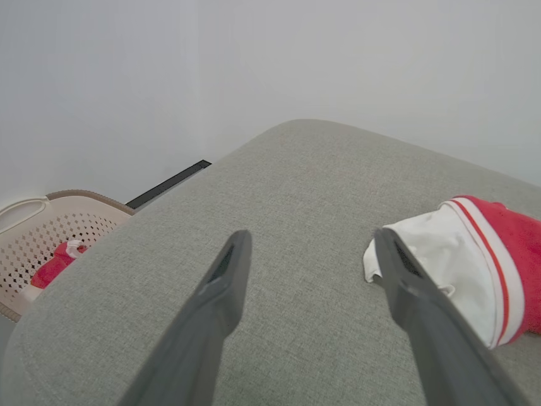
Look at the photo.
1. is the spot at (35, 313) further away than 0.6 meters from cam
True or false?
false
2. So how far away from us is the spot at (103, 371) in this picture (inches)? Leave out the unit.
8.5
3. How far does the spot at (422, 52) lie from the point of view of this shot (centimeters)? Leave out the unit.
51.3
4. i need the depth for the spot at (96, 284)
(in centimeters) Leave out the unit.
26.5
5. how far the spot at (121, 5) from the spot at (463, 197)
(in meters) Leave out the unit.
0.695
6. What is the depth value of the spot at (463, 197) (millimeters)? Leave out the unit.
261
